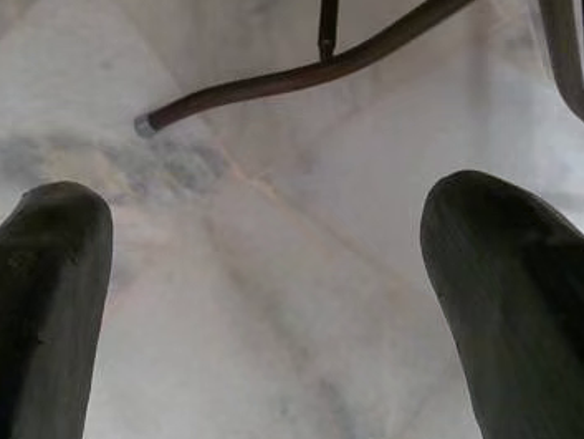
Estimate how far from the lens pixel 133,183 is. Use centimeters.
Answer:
71.4 cm
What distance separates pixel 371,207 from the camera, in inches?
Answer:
28.2 in
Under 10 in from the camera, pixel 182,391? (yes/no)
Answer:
no
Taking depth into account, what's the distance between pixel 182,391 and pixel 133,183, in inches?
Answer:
8.7 in
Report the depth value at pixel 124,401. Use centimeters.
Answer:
66.0 cm
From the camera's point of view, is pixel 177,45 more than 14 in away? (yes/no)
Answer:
yes
